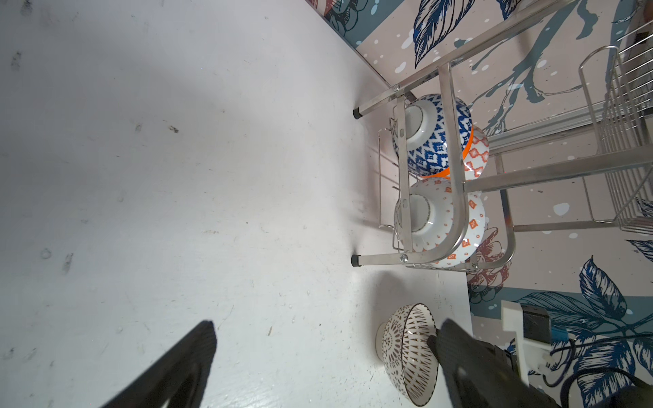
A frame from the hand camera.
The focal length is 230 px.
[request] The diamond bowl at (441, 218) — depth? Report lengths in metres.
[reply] About 0.266 m.
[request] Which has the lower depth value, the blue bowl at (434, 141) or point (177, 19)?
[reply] Point (177, 19).
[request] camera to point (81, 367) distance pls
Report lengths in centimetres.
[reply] About 13.7 cm.
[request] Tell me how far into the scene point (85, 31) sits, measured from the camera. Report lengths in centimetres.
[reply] About 16.2 cm.
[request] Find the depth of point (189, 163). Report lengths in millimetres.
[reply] About 197 mm.
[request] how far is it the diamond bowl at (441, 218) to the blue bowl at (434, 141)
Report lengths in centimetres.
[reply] About 10.0 cm.
